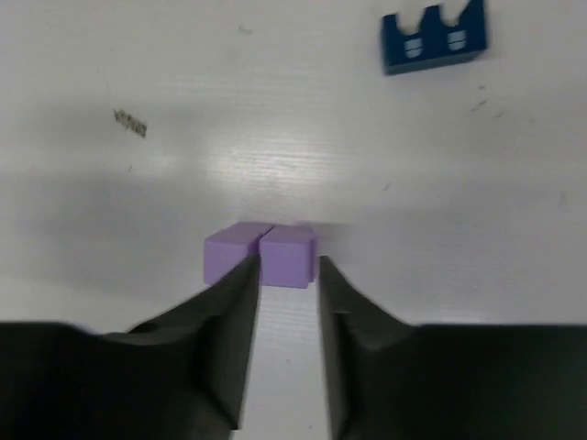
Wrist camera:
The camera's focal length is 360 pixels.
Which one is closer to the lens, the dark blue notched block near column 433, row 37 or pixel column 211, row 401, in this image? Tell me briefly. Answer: I'd say pixel column 211, row 401.
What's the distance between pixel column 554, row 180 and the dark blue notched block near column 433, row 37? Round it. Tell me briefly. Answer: That's roughly 0.13 m.
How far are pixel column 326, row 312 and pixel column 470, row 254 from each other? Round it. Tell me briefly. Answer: The distance is about 0.19 m.
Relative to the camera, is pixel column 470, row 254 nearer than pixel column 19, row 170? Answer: yes
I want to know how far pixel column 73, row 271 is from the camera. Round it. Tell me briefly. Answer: It's about 0.32 m away.
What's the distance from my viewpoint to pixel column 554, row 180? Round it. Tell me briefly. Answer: Pixel column 554, row 180 sits about 0.24 m away.
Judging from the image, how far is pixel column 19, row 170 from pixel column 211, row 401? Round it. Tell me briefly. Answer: The distance is about 0.33 m.
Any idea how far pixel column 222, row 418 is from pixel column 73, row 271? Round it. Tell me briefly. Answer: Around 0.29 m, point to point.
